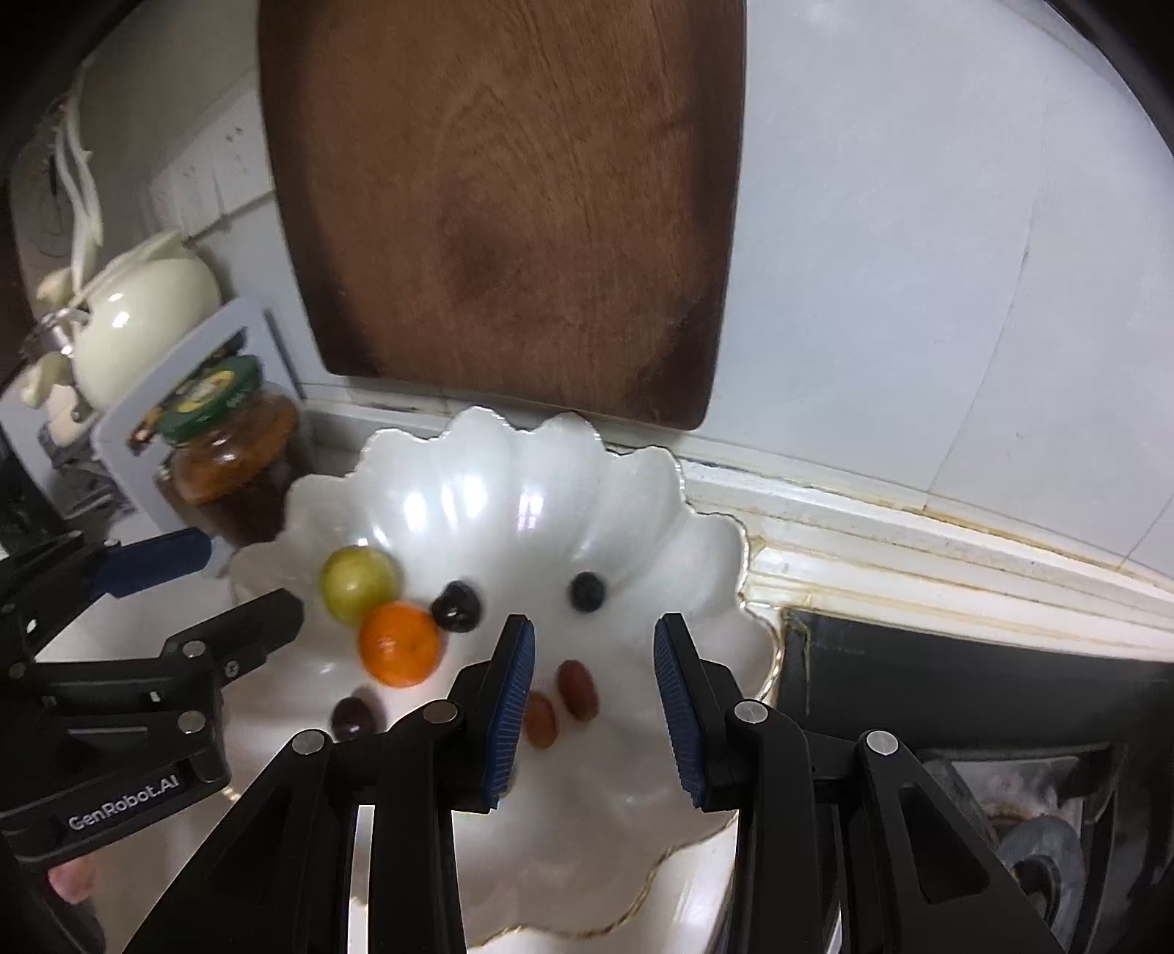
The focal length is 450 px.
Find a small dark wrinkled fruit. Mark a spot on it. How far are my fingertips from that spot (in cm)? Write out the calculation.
Where the fingertips would meet: pixel (596, 628), depth ≈ 12.9 cm
Small dark wrinkled fruit: pixel (458, 607), depth ≈ 23.2 cm
Forward = object depth − fingertip depth = 23.2 − 12.9 = 10.3 cm
Right of the fingertips ≈ -7.3 cm
Down from the fingertips ≈ 2.0 cm
Straight-line distance = √(forward² + right² + down²) = √(10.3² + (-7.3)² + 2.0²) = 12.8 cm
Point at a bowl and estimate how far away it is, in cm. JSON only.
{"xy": [491, 505], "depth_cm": 28.7}
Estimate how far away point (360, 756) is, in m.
0.068
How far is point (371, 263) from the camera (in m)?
0.206
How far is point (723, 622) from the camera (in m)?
0.201
